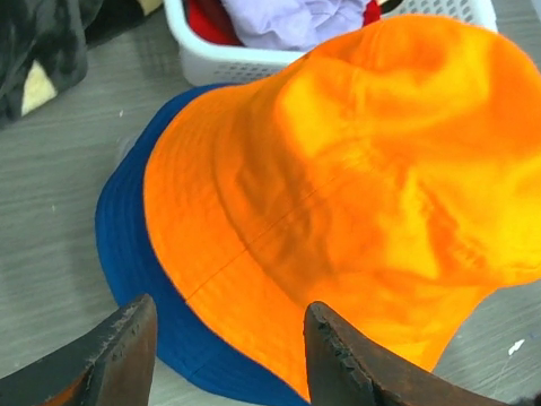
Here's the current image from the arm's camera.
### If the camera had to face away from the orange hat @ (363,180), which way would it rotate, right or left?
left

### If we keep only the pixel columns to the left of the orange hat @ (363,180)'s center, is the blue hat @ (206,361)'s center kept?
yes

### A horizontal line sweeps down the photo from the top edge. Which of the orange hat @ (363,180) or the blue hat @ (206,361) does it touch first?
the orange hat

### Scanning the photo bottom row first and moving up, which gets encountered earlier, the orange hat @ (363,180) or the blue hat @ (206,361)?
the blue hat

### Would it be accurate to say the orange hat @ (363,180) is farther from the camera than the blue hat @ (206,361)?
no

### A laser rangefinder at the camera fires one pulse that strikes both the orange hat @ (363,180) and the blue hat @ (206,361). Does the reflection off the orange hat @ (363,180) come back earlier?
yes

